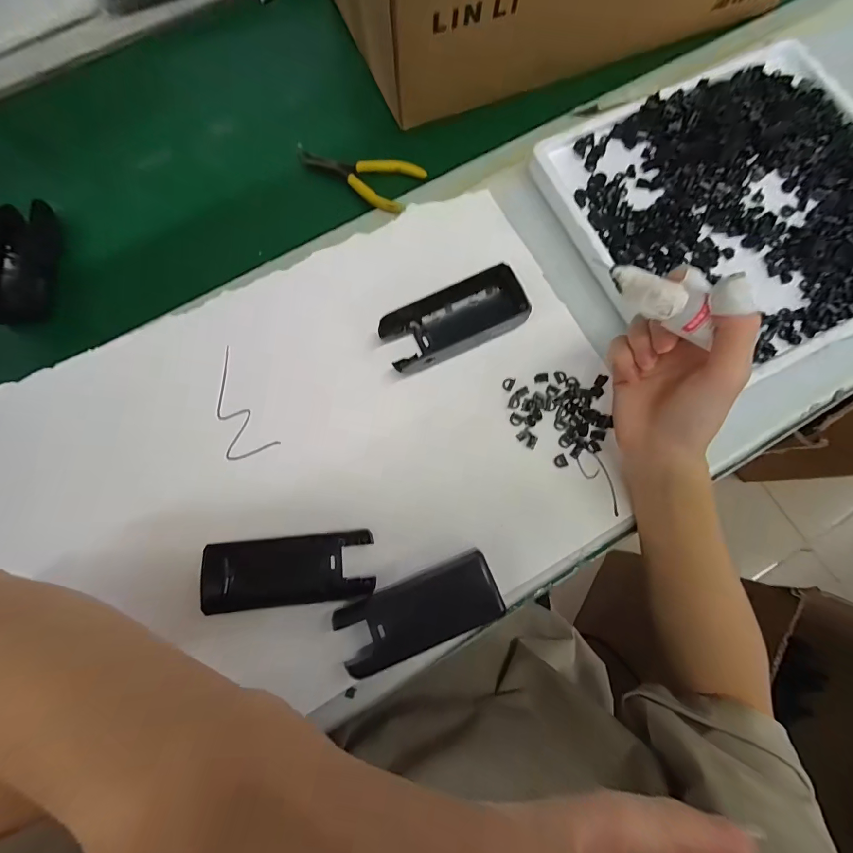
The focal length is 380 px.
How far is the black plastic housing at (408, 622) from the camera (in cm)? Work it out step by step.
Edges: (345, 665), (501, 596)
Real size across the view ≈ 11.1 cm
Size in pixels = √((501 - 345)² + (665 - 596)²) = 171 px
Depth = focal length × real size / size in pixels = 380 × 11.1 / 171 = 24.7 cm
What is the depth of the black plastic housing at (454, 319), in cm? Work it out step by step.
Edges: (392, 365), (530, 302)
Real size across the view ≈ 11.7 cm
Size in pixels = √((530 - 392)² + (365 - 302)²) = 152 px
Depth = focal length × real size / size in pixels = 380 × 11.7 / 152 = 29.2 cm
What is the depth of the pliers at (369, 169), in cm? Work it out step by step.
Edges: (297, 154), (427, 176)
Real size across the view ≈ 12.1 cm
Size in pixels = √((427 - 297)² + (176 - 154)²) = 132 px
Depth = focal length × real size / size in pixels = 380 × 12.1 / 132 = 34.8 cm
